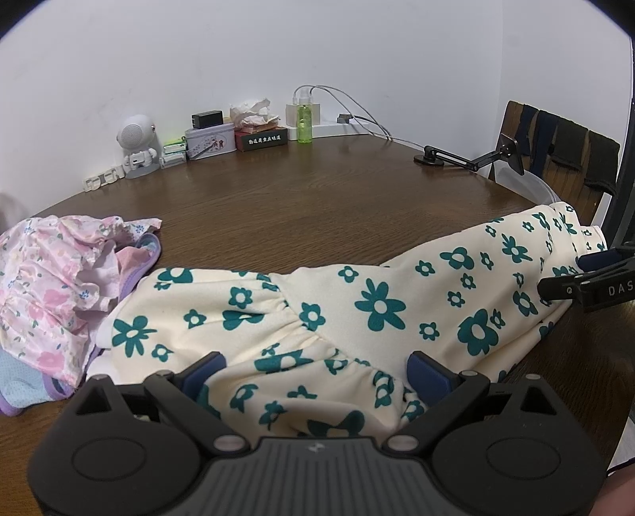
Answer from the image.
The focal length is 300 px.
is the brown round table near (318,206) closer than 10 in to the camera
No.
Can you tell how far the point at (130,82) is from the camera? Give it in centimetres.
43.1 cm.
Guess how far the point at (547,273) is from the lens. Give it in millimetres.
Roughly 213 mm from the viewpoint.
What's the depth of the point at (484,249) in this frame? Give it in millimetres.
Close to 217 mm.
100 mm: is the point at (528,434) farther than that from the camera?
No.
